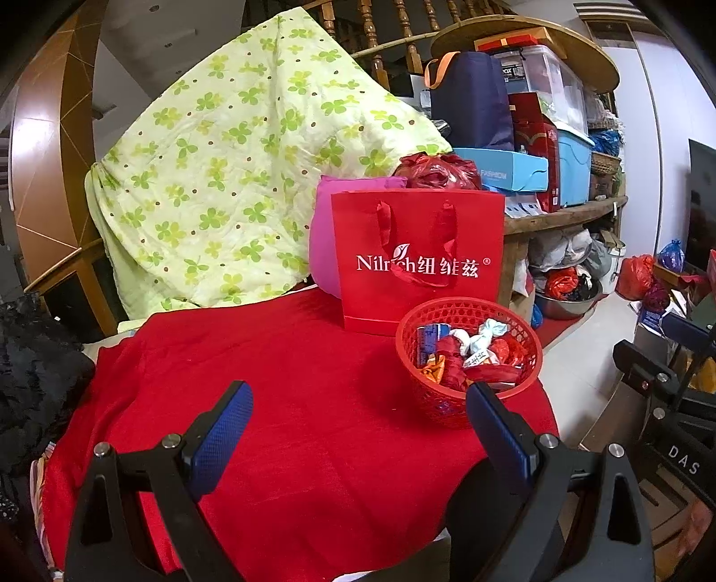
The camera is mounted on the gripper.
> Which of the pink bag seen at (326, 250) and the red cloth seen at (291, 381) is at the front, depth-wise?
The red cloth.
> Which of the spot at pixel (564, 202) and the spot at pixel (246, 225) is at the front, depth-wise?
The spot at pixel (564, 202).
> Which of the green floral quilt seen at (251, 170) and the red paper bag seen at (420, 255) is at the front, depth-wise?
The red paper bag.
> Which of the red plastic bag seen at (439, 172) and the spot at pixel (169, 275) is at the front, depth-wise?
The red plastic bag seen at (439, 172).
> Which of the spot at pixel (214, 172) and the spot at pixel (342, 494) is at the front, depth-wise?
The spot at pixel (342, 494).
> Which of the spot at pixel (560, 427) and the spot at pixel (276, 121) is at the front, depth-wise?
The spot at pixel (560, 427).
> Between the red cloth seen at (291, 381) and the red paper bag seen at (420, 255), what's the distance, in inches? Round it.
Roughly 15 in.
